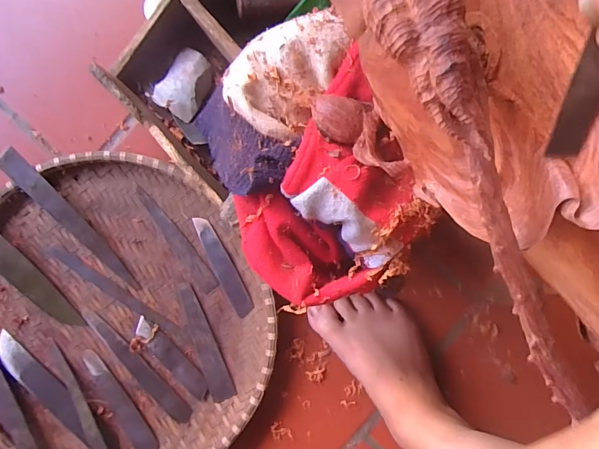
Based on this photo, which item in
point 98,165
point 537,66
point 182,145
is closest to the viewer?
point 537,66

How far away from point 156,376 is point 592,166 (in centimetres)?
42.6

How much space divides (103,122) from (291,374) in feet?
1.099

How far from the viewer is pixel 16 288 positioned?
418mm

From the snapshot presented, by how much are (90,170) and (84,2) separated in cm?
17.3

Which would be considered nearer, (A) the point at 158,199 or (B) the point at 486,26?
(B) the point at 486,26

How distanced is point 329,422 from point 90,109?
1.378ft

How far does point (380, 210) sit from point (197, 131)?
6.96 inches

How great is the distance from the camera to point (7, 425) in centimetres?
41.1

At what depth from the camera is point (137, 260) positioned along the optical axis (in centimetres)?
43.0

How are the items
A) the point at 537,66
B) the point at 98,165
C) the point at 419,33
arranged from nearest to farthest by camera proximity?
the point at 419,33 < the point at 537,66 < the point at 98,165

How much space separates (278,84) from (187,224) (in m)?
0.213

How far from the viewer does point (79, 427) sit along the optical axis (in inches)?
16.70

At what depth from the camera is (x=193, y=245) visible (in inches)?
16.75

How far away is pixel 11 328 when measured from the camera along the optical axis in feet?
1.396

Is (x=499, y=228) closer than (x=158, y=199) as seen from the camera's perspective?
Yes

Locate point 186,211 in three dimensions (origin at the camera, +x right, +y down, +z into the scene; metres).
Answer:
(-0.120, -0.014, 0.425)

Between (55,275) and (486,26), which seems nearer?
(486,26)

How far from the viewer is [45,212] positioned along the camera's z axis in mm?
417

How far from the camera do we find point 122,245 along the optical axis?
0.428 m

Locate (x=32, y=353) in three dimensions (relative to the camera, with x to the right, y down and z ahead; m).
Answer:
(-0.279, 0.135, 0.420)

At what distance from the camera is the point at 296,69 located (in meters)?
0.269

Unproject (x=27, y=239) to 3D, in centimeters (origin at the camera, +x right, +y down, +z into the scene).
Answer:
(-28.6, 1.6, 42.2)
